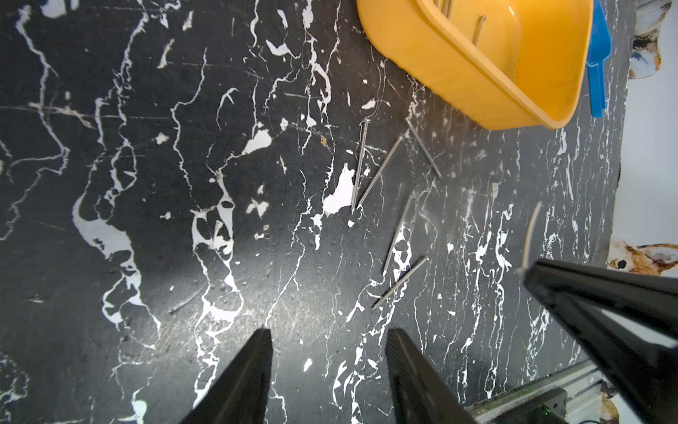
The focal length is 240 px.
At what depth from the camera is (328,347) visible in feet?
0.646

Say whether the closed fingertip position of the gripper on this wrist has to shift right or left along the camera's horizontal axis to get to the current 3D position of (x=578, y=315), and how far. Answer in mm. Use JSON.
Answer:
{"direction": "right", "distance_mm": 143}

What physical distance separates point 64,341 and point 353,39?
258 millimetres

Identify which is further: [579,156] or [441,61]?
[579,156]

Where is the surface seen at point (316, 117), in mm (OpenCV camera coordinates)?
(-11, -64, 180)

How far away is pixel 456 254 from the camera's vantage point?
265mm

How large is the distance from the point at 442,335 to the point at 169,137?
0.304 metres

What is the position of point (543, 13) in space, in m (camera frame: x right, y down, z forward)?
(0.234, -0.200, 0.261)

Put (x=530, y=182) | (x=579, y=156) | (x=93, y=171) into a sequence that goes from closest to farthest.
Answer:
(x=93, y=171), (x=530, y=182), (x=579, y=156)

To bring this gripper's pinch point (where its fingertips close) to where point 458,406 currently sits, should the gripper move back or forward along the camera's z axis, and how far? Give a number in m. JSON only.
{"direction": "back", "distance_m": 0.037}

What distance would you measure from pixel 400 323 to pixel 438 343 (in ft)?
0.216

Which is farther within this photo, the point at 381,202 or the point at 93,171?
the point at 381,202

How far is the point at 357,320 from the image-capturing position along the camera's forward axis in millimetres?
208

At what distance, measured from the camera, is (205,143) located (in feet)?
0.485

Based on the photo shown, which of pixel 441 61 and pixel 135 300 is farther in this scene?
pixel 441 61

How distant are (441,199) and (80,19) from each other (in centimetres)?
28.7

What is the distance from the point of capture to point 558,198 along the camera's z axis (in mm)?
370

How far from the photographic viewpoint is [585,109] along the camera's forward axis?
39.7 cm

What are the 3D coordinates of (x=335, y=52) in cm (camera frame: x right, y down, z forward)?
(0.4, -11.3, 18.4)

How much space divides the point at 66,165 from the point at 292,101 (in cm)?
12.9

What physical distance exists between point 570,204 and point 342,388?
0.455 m

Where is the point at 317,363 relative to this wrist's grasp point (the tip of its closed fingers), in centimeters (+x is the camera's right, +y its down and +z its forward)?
(-1.1, 6.8, 9.8)

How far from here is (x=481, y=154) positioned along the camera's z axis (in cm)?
27.6

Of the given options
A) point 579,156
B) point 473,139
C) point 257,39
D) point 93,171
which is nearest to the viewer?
point 93,171

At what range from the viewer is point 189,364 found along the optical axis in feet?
0.496

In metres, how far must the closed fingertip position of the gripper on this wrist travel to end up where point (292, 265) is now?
0.089

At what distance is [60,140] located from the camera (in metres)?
0.119
